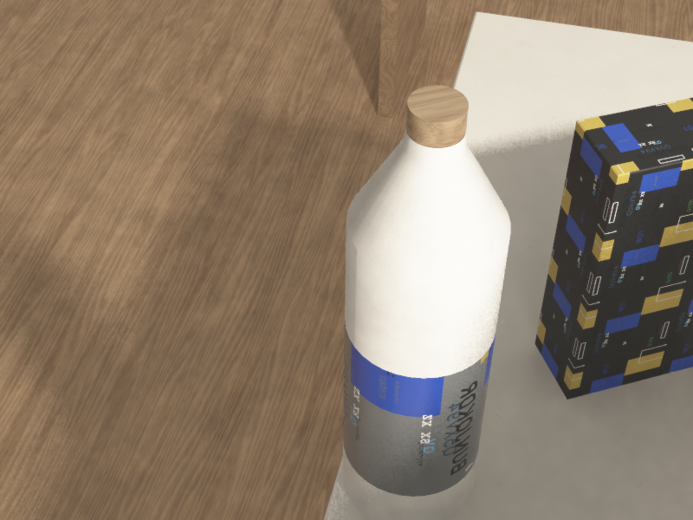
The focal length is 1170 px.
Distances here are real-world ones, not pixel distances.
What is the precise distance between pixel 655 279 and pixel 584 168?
0.098 metres

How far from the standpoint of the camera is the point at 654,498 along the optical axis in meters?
0.779

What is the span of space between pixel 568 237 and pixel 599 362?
0.330 ft

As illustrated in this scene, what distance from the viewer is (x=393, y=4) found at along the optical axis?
2.372 m

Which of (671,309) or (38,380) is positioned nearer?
(671,309)

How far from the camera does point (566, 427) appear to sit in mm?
820

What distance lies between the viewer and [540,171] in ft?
3.336

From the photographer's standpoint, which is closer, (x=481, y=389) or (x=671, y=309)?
(x=481, y=389)

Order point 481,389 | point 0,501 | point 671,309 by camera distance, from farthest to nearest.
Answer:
point 0,501, point 671,309, point 481,389

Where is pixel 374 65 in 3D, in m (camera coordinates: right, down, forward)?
(0.065, -0.451, 2.717)

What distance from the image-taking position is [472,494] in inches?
30.69

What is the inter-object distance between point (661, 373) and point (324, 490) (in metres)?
1.103

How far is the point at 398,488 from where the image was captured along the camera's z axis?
0.726 meters

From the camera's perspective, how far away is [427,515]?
0.748m

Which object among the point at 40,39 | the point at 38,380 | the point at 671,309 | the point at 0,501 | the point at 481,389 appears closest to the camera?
the point at 481,389

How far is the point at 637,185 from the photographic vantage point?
0.700 m

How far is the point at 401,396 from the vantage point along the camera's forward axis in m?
0.664

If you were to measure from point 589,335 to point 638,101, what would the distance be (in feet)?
1.226

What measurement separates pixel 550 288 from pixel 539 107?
0.306 meters

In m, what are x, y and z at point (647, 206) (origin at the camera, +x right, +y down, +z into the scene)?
(0.184, -0.033, 0.717)

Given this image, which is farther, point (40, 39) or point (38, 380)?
point (40, 39)

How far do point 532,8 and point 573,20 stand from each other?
0.352ft

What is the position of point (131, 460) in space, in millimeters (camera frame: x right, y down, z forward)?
(-353, 329, 1921)
